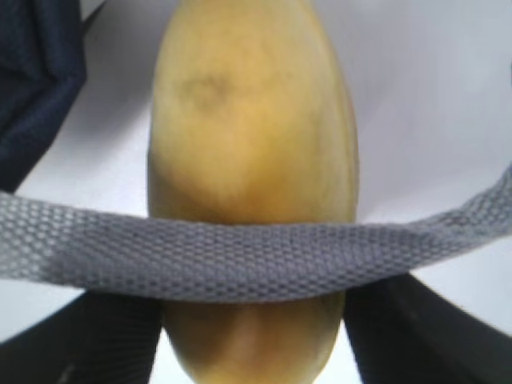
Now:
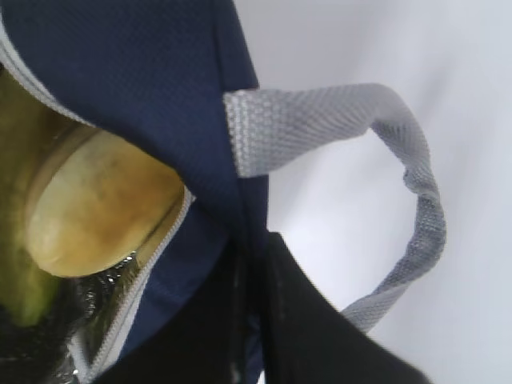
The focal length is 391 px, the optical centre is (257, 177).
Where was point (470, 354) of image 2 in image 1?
out of view
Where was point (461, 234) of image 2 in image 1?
out of view
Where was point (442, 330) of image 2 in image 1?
out of view
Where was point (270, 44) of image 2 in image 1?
out of view
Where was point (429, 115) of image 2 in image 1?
out of view
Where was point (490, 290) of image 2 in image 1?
out of view
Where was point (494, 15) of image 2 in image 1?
out of view
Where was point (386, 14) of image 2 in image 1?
out of view
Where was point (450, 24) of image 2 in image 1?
out of view
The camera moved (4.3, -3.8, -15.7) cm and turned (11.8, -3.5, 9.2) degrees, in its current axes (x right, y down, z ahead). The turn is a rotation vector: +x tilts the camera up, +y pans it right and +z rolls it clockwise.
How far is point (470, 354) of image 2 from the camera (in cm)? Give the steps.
Same point in image 1: out of view, so can't triangulate
Depth by eye: about 28.4 cm
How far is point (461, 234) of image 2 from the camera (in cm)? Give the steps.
Same point in image 1: out of view, so can't triangulate
Depth by eye: about 28.0 cm
